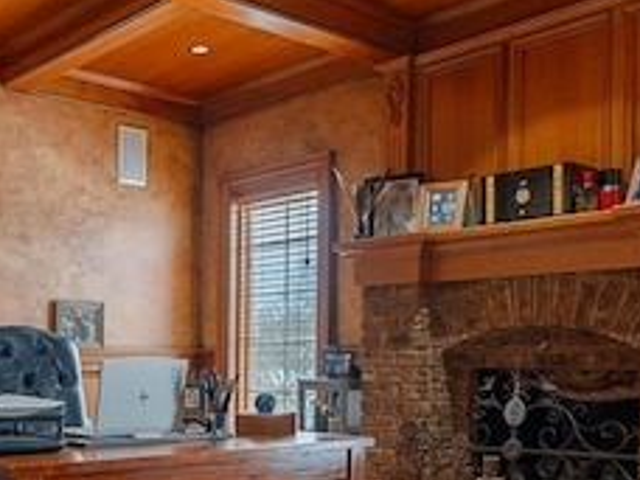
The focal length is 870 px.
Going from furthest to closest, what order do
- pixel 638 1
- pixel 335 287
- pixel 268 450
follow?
pixel 335 287 → pixel 638 1 → pixel 268 450

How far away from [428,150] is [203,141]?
6.23 feet

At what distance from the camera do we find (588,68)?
4.46 metres

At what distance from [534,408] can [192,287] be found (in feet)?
8.35

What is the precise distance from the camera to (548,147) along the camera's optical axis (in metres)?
4.54

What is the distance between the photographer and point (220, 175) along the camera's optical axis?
6093 mm

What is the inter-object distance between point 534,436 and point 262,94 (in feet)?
8.97

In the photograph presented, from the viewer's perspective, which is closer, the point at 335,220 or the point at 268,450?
the point at 268,450

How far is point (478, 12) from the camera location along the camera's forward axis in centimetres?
482

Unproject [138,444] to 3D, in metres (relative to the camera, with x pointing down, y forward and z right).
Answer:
(0.63, 2.58, -0.56)

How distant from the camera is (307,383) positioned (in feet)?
16.4

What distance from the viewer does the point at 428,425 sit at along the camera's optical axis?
4.48m

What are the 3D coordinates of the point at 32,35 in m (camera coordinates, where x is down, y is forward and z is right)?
(-1.15, 4.79, -1.62)

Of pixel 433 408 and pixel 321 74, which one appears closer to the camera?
pixel 433 408

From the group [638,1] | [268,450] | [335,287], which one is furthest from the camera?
[335,287]

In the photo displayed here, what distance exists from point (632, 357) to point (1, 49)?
3704 mm

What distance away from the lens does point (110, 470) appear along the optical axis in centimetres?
225

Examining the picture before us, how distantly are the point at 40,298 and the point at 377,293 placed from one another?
204 centimetres

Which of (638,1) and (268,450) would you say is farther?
(638,1)

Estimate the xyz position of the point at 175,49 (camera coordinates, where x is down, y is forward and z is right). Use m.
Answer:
(-1.11, 5.19, -0.87)

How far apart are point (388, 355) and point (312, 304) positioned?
40.4 inches

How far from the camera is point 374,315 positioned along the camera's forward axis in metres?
4.70

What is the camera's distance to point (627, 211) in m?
3.90
